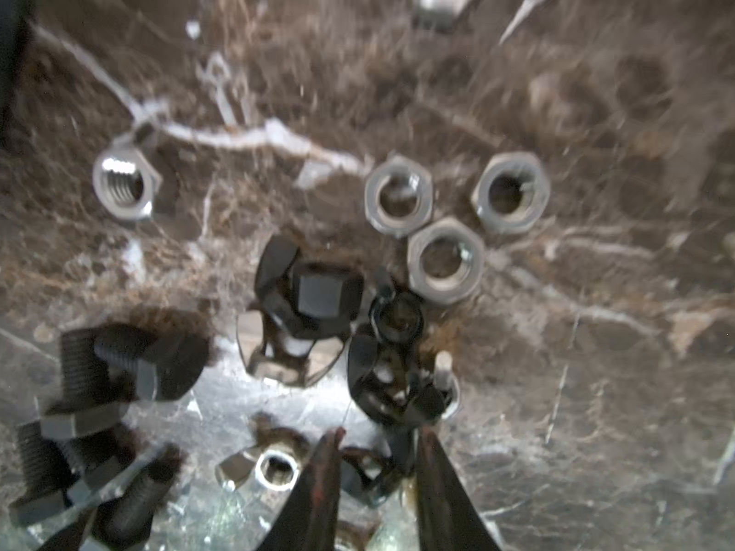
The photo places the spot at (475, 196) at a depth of 9.2 centimeters.
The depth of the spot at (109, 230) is 11.7 centimeters.
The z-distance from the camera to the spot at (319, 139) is 10.2 centimeters.
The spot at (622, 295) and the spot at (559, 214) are 3.5 centimeters apart.
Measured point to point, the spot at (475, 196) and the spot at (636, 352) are 8.0 centimeters apart.
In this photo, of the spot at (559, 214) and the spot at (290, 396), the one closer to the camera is the spot at (559, 214).
